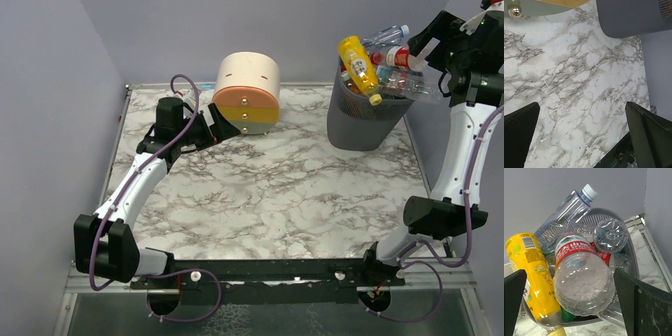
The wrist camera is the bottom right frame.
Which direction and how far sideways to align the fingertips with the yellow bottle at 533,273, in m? Maybe 0.07 m left.
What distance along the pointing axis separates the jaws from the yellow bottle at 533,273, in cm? 7 cm forward.
